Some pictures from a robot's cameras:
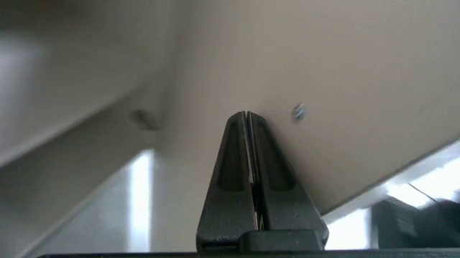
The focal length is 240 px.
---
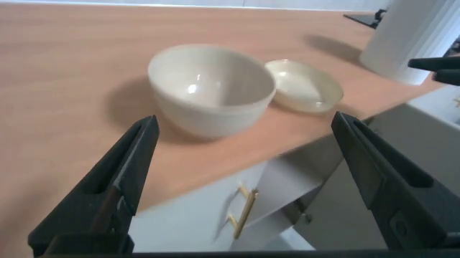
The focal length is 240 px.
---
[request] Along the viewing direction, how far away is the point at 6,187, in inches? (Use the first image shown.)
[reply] 18.1 in.
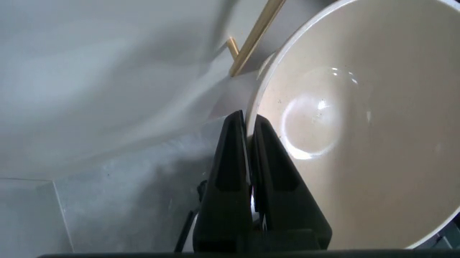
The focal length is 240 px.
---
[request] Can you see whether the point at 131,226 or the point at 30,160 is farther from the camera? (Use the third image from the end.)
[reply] The point at 131,226.
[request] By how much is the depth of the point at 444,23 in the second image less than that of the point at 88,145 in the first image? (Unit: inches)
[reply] 4.8 in.
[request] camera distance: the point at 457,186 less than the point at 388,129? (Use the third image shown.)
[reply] Yes.
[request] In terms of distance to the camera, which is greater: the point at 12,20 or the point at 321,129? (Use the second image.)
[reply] The point at 12,20.
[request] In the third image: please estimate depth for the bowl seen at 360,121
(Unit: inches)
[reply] 7.0 in.
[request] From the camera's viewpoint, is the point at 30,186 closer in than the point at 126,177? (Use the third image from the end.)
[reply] Yes.
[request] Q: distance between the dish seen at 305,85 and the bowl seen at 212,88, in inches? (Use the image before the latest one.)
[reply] 8.1 in.
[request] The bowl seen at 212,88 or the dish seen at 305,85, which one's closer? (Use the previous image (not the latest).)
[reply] The bowl.
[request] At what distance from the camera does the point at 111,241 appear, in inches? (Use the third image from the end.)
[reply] 23.8 in.
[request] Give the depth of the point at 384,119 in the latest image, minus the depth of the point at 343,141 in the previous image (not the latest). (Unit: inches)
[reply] 2.3 in.
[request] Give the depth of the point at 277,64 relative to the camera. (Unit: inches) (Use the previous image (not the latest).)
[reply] 16.8 in.
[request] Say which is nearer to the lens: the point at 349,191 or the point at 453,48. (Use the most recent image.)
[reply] The point at 453,48.
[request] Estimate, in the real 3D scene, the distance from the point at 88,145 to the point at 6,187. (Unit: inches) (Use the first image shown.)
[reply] 6.7 in.
